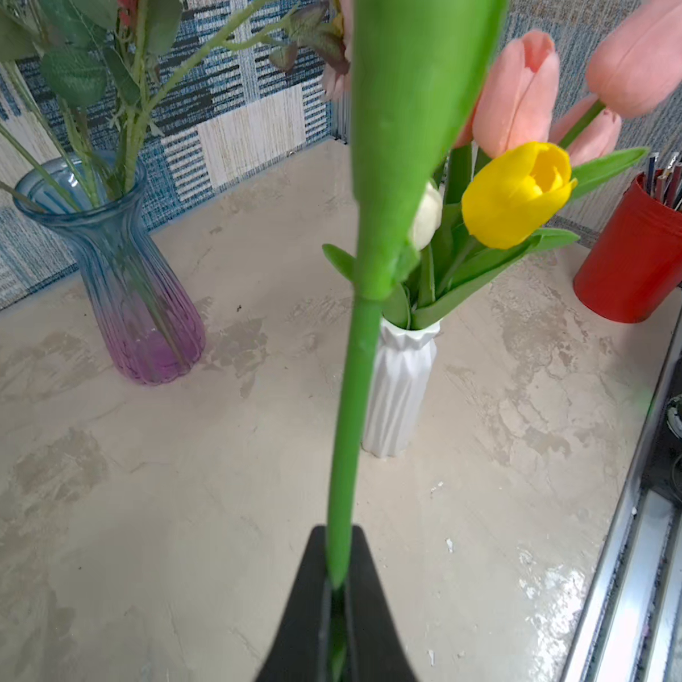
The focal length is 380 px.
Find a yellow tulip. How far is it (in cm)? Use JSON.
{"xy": [521, 188], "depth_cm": 14.4}
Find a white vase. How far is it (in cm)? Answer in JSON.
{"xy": [407, 349], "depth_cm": 27.7}
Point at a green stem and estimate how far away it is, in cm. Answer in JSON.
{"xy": [346, 462], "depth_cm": 6.8}
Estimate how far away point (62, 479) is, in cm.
38.1
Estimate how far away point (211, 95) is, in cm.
64.7
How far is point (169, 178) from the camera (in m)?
0.65
